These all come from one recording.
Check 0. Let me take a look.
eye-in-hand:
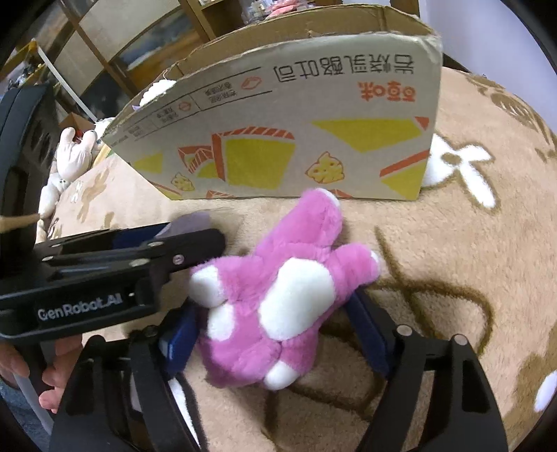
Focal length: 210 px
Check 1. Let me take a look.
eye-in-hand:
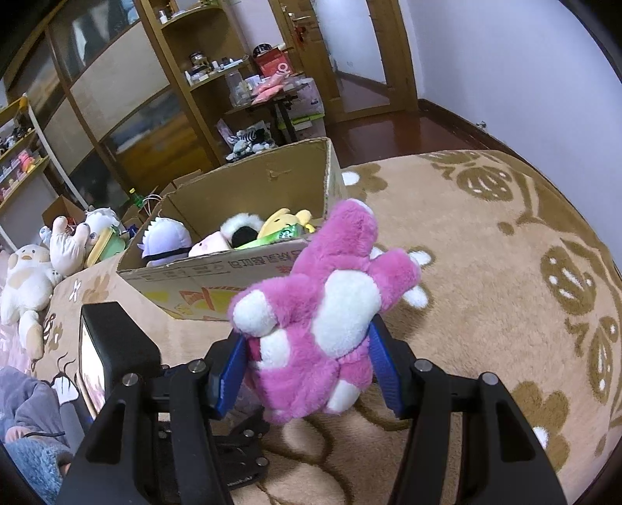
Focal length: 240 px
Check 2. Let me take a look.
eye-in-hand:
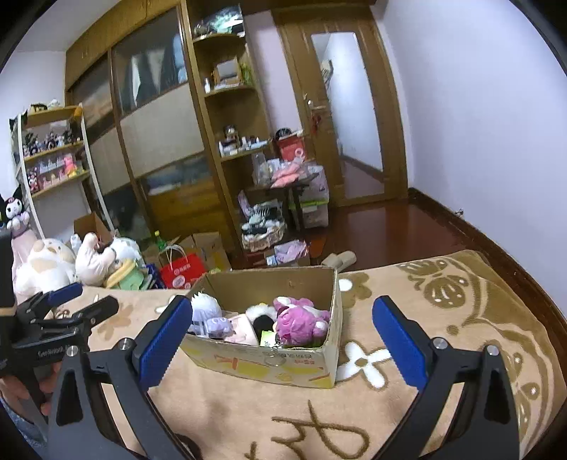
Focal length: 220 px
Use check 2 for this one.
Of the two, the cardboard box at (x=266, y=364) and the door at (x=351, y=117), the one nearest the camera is the cardboard box.
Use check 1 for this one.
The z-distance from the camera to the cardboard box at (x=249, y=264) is 6 inches.
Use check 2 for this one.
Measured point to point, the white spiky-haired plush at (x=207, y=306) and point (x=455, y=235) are 62 inches apart.
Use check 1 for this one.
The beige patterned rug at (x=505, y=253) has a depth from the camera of 7 inches.
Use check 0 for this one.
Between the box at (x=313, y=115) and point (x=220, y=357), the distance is 5 inches.
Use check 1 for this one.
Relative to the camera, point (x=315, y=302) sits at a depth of 4 inches.
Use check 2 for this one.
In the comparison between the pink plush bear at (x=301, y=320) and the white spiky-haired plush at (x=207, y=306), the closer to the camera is the pink plush bear.
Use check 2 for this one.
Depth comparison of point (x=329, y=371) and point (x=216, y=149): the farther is point (x=216, y=149).
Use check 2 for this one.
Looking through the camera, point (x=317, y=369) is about 8 inches away.
